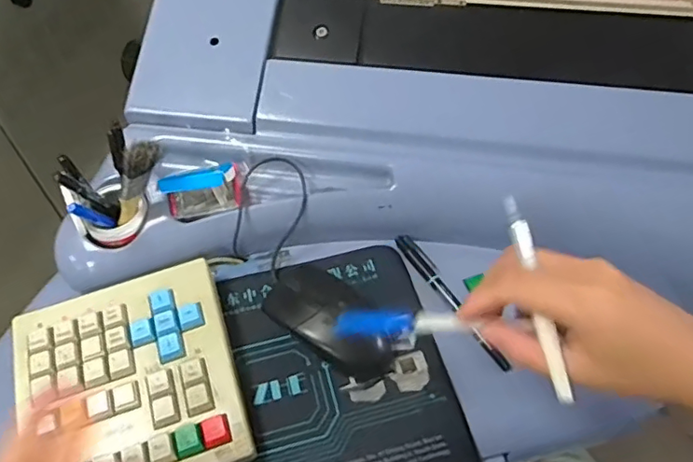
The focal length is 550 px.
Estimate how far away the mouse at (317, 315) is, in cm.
44.4
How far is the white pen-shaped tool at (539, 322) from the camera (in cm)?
31.1
